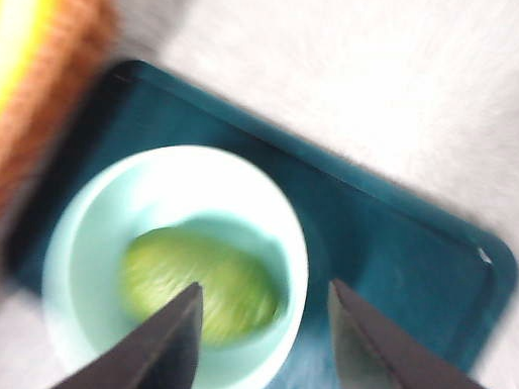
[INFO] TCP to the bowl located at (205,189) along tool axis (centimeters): 12
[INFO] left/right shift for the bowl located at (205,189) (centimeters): left 3
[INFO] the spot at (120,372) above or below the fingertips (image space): below
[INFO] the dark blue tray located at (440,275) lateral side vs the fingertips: right
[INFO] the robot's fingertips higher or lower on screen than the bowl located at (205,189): lower
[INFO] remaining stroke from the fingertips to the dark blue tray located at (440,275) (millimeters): 94
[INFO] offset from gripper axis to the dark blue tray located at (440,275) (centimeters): right 9 and down 5
